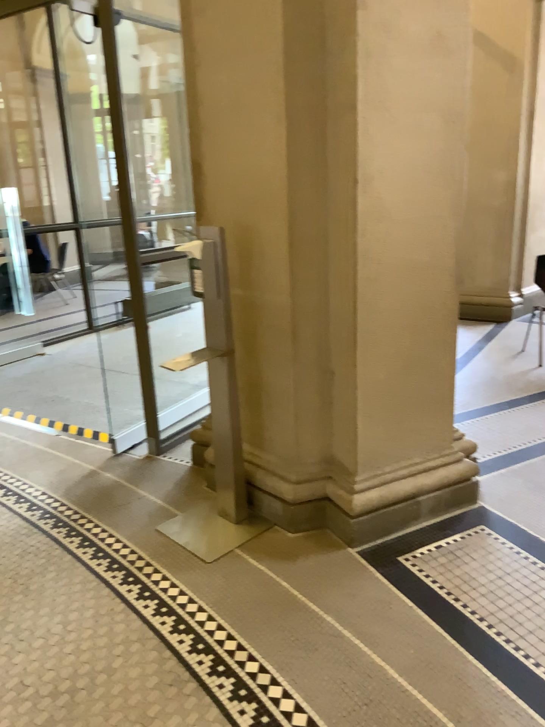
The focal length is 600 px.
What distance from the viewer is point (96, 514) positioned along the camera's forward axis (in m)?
2.91

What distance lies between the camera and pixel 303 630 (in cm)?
210

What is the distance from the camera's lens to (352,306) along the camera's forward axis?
7.87 ft

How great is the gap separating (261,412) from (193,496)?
2.02 ft

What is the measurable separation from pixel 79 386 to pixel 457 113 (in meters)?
3.39

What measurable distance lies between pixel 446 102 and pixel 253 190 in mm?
829

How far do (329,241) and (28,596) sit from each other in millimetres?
1836

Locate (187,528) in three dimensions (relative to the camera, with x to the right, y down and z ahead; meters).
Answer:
(-0.39, 0.76, 2.75)

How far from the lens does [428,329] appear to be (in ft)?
8.51

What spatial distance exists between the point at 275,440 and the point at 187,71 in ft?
5.56

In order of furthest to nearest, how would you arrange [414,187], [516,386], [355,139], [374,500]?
[516,386] > [374,500] > [414,187] > [355,139]

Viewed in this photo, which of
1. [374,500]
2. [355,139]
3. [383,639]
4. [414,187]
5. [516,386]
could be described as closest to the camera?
[383,639]

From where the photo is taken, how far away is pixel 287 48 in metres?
2.21

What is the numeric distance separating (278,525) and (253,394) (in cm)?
61

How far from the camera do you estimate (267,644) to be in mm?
2045

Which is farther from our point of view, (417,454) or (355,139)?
(417,454)

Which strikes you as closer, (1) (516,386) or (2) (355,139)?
(2) (355,139)

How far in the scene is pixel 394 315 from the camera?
2.48 meters

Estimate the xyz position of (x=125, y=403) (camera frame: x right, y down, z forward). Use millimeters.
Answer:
(-1084, 305, 4391)

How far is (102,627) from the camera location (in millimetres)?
2160

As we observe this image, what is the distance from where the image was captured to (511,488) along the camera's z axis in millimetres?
2996

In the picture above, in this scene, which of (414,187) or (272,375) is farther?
(272,375)

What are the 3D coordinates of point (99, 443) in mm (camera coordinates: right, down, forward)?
(-1092, 512, 3775)
